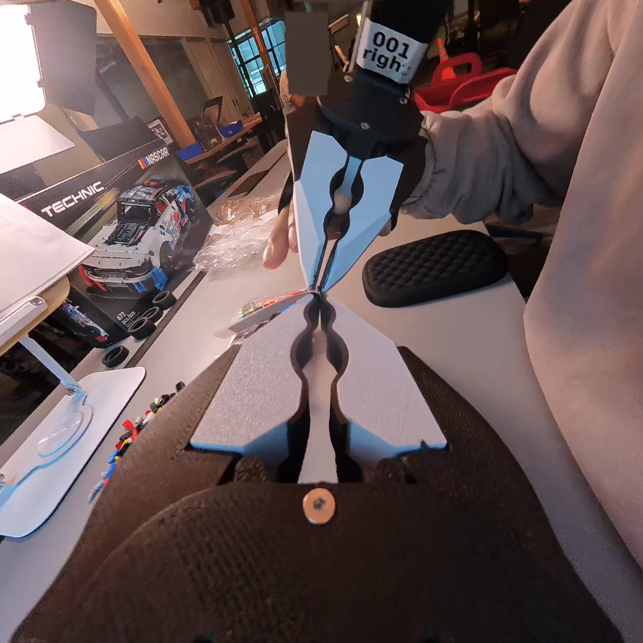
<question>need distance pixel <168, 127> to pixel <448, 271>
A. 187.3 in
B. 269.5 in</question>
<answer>A</answer>
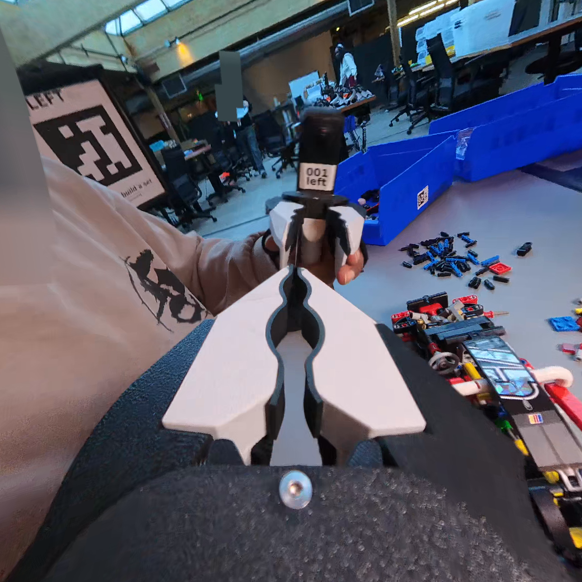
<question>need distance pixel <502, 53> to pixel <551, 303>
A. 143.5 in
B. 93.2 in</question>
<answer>A</answer>
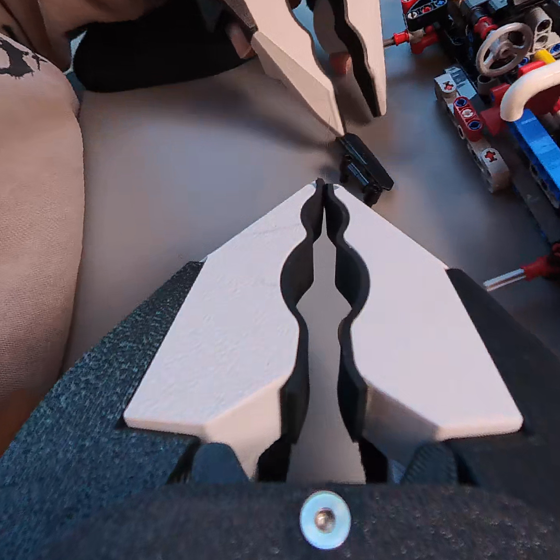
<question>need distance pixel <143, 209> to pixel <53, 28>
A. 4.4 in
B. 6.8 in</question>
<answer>B</answer>
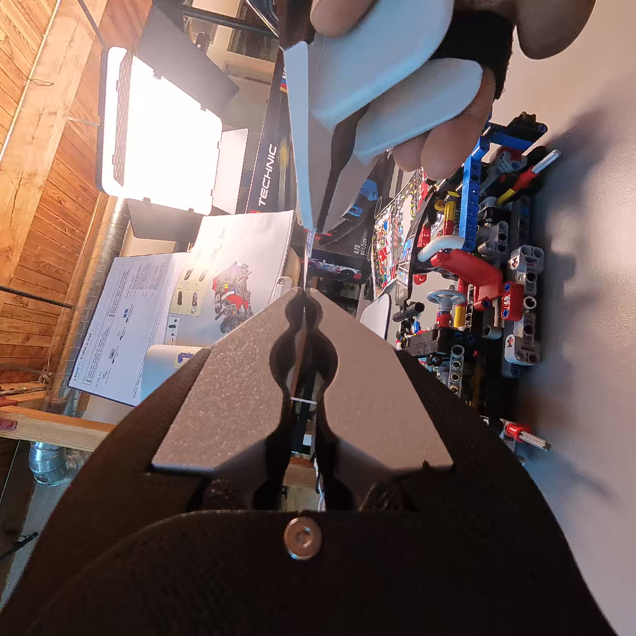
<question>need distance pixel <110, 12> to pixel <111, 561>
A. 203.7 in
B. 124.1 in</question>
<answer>A</answer>
